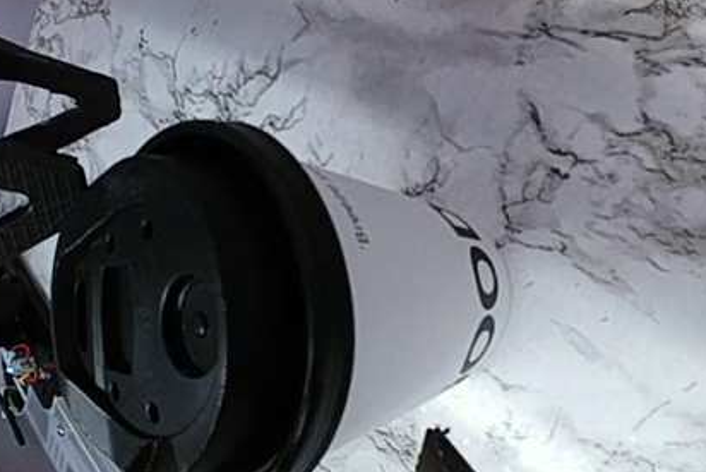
Which direction, left or right, would a camera pan that heads toward the black lid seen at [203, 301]? Left
In a horizontally flipped, selfie-style version of this photo, is the black lid on the left or right? Right
